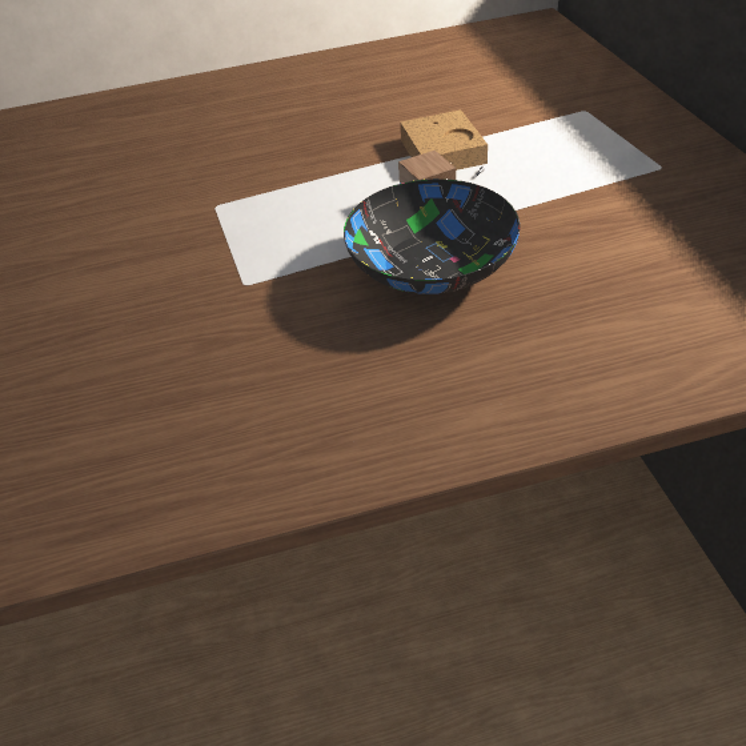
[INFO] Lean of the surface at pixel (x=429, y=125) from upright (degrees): 89°
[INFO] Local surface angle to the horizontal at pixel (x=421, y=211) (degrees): 41°
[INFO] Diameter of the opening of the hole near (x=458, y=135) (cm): 4.8 cm
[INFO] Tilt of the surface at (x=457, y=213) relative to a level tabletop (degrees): 40°
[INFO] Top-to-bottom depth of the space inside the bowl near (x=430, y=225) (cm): 5.7 cm
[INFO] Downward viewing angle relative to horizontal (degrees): 45°
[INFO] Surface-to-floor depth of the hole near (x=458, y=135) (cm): 0.6 cm
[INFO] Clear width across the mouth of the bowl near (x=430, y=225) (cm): 22.1 cm
